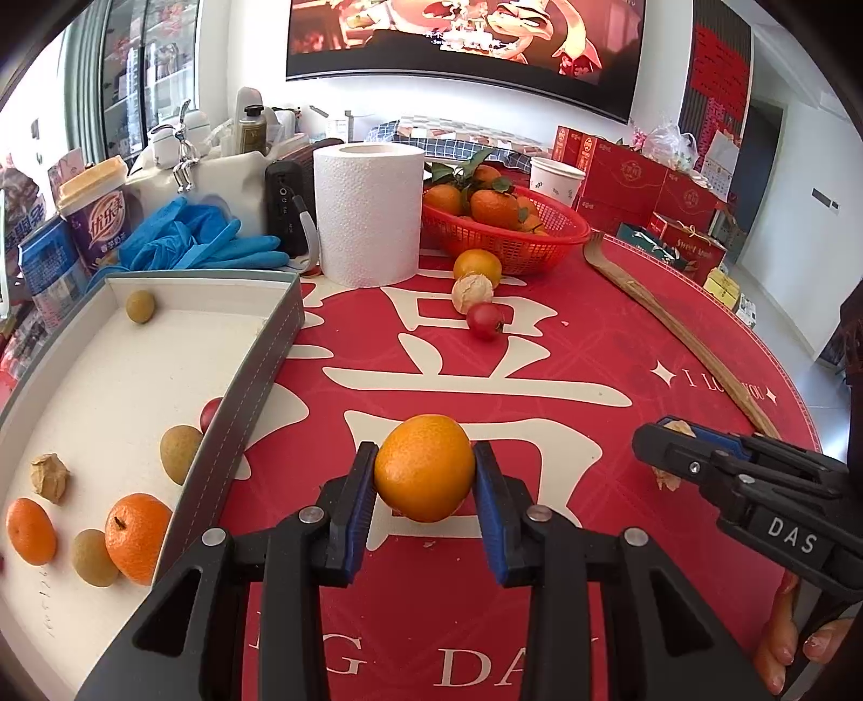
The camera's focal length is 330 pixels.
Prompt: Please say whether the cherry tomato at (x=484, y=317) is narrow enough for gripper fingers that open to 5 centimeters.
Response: Yes.

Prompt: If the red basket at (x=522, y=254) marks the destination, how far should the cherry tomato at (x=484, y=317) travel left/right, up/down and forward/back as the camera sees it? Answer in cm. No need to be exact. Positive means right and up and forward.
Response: [4, 6, 4]

